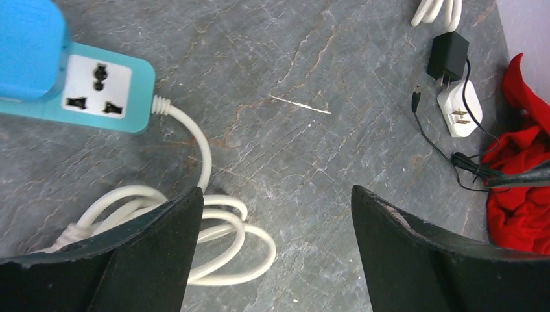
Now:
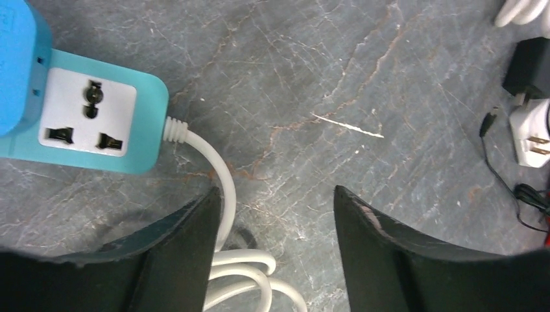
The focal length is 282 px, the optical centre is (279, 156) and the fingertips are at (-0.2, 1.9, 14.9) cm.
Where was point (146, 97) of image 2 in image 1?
[139, 76]
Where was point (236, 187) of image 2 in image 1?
[212, 154]
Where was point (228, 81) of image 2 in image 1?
[200, 70]
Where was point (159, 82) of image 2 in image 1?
[148, 65]
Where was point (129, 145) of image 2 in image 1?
[127, 110]
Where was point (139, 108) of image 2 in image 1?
[133, 84]
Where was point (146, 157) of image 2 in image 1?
[140, 120]
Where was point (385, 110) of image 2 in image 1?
[329, 91]
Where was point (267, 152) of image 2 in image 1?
[235, 125]
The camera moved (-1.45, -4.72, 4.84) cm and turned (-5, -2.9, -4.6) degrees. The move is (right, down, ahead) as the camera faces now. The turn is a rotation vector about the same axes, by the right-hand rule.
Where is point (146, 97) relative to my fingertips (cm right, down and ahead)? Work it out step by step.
Match in image 1: (139, 76)
Lens distortion: small
Corrected for the turn = (139, 76) rotated by (5, 2.9, 4.6) degrees = (160, 40)
Disparity in y = 40 - 97 = -57 px
Pixels from centre = 40 - 156 = -116 px
Depth = (focal length * move down - pixels from centre * move ahead) / disparity = (282 * (-4.72) - (-116) * 4.84) / (-57) = (-1331.04 - (-561.44)) / (-57) = -769.6 / (-57) = 13.5 cm
Right of the camera = (x - centre x) * depth / focal length = (146 - 279) * 13.5 / 282 = -6.4 cm
Down from the camera = (y - centre y) * depth / focal length = (97 - 156) * 13.5 / 282 = -2.8 cm
Offset = (right, down, depth) - fingertips = (-6.4, -2.8, 13.5) - (-0.2, 1.9, 14.9) = (-6.2, -4.7, -1.4) cm
If I closed now, would that point be between the fingertips? no
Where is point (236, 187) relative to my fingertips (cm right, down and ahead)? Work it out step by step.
Match in image 1: (212, 154)
Lens distortion: small
Corrected for the turn = (212, 154) rotated by (5, 2.9, 4.6) degrees = (228, 125)
Disparity in y = 125 - 187 = -62 px
Pixels from centre = 125 - 156 = -31 px
Depth = (focal length * move down - pixels from centre * move ahead) / disparity = (282 * (-4.72) - (-31) * 4.84) / (-62) = (-1331.04 - (-150.04)) / (-62) = -1181 / (-62) = 19.0 cm
Right of the camera = (x - centre x) * depth / focal length = (236 - 279) * 19.0 / 282 = -2.9 cm
Down from the camera = (y - centre y) * depth / focal length = (187 - 156) * 19.0 / 282 = 2.1 cm
Offset = (right, down, depth) - fingertips = (-2.9, 2.1, 19.0) - (-0.2, 1.9, 14.9) = (-2.7, 0.2, 4.1) cm
If I closed now, would that point be between the fingertips? no
